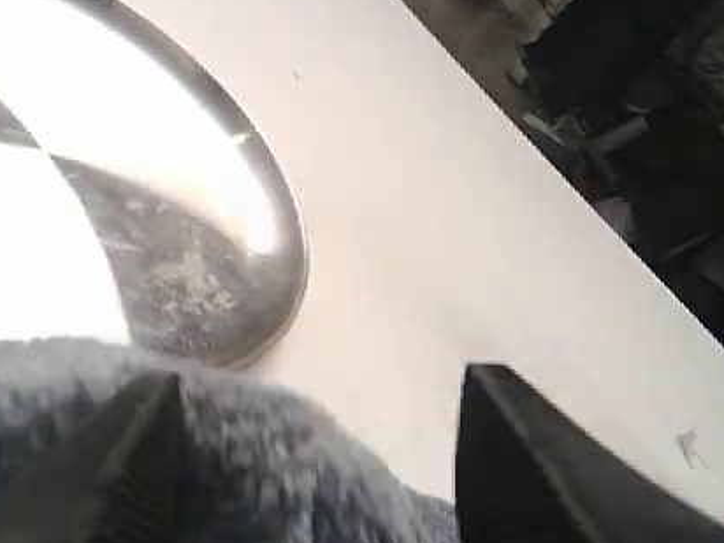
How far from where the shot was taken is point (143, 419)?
0.095 m

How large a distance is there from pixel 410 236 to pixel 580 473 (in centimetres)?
45.8

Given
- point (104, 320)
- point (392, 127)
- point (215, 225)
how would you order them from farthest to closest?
point (392, 127)
point (215, 225)
point (104, 320)

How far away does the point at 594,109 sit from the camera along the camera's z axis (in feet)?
9.179

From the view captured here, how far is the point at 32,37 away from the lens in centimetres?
41.3

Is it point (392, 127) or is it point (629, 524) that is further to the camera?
point (392, 127)

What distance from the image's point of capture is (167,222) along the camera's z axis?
0.394 m

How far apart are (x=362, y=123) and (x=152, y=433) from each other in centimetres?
52.7

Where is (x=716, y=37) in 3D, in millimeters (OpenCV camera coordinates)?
(969, -644, 2427)

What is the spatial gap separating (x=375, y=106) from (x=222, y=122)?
20.1cm

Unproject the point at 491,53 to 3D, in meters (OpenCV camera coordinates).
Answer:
(0.477, -0.807, 3.204)

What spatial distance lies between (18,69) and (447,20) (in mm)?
2898

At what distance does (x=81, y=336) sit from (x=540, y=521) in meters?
0.268

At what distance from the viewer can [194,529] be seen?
10.9cm

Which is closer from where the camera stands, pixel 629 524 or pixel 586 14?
pixel 629 524

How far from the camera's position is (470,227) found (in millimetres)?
609

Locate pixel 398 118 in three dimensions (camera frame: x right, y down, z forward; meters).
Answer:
(0.027, -0.116, 0.652)

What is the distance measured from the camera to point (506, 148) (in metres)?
0.771

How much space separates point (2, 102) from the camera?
0.372m

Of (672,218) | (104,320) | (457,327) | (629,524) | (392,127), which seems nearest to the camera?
(629,524)

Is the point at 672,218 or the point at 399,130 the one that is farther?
the point at 672,218

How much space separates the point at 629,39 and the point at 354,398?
2578 mm

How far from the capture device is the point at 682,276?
2481mm
